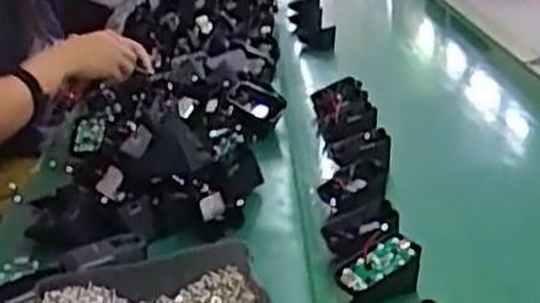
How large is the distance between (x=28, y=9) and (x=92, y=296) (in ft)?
2.21

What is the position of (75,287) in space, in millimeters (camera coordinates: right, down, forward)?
(-143, 101, 630)

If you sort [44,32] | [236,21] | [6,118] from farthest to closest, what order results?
[236,21], [44,32], [6,118]

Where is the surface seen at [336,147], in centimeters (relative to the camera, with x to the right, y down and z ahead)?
(7.5, -0.4, 93.2)

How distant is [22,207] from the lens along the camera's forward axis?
82.5 cm

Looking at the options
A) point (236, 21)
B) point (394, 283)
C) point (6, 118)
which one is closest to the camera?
point (394, 283)

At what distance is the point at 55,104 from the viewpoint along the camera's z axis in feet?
3.98

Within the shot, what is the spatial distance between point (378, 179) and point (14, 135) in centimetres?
51.4

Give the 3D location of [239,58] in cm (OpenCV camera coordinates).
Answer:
(-3.8, -12.3, 111.1)

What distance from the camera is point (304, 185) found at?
87.2 cm

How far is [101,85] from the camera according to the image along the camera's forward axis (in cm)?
112.8

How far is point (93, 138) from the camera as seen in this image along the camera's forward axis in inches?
38.38

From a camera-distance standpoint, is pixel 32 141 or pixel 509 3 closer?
pixel 32 141

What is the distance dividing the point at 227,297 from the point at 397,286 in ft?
0.44

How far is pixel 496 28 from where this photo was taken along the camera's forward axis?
5.080 ft

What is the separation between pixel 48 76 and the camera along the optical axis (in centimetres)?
118.5

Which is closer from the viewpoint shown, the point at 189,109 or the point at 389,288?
the point at 389,288

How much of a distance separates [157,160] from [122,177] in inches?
1.66

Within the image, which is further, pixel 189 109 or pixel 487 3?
pixel 487 3

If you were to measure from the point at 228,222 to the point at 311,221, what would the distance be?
80mm

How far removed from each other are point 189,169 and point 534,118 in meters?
0.68

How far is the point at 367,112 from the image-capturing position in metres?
1.01

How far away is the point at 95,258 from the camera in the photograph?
0.67m
